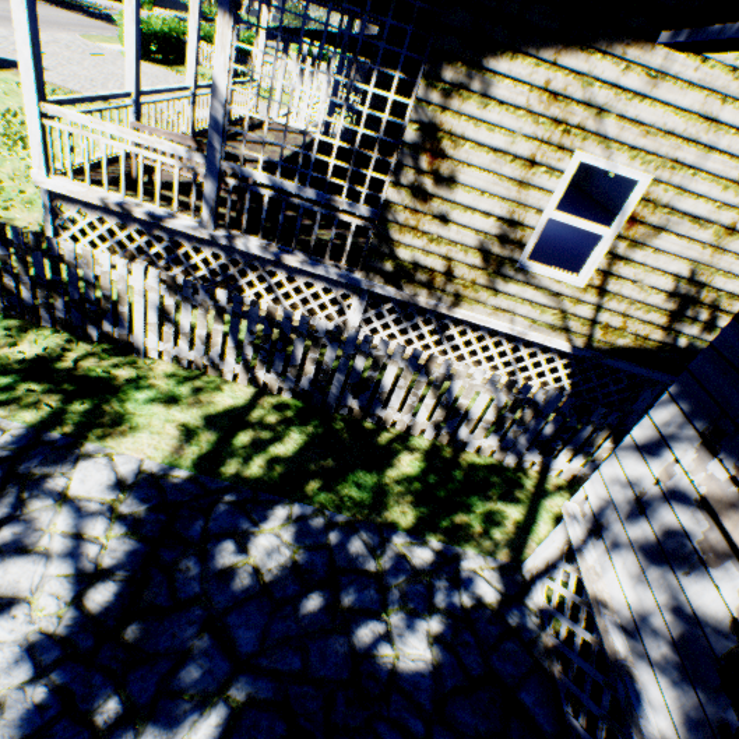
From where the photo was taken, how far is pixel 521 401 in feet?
17.8

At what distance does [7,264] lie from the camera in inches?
197

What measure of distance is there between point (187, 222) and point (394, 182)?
3.12 m

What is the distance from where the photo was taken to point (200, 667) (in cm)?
327

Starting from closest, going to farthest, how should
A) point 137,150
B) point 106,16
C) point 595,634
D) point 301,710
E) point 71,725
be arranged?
point 71,725, point 301,710, point 595,634, point 137,150, point 106,16

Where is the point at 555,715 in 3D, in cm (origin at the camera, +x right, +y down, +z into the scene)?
(152, 284, 377)

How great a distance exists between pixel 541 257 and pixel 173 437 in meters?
9.37

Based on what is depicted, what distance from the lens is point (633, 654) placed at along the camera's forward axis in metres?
3.16

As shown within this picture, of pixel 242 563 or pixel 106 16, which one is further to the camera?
pixel 106 16

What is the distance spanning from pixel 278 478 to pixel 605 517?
310cm

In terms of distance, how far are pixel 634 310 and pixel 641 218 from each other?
4.53ft

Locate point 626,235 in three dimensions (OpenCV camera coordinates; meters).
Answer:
(3.45, -1.81, 6.10)

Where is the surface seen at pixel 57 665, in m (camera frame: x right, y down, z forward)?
(-2.13, 2.02, 3.03)

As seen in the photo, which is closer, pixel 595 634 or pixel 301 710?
pixel 301 710

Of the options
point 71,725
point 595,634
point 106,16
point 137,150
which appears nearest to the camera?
point 71,725

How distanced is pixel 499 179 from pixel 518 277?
143cm

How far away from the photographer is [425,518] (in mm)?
4949

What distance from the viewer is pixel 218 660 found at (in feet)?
11.0

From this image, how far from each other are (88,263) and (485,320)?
5.32 m

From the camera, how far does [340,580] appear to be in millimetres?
4106

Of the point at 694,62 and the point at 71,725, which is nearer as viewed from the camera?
the point at 71,725

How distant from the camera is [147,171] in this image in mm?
7971

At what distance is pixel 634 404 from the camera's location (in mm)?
7634
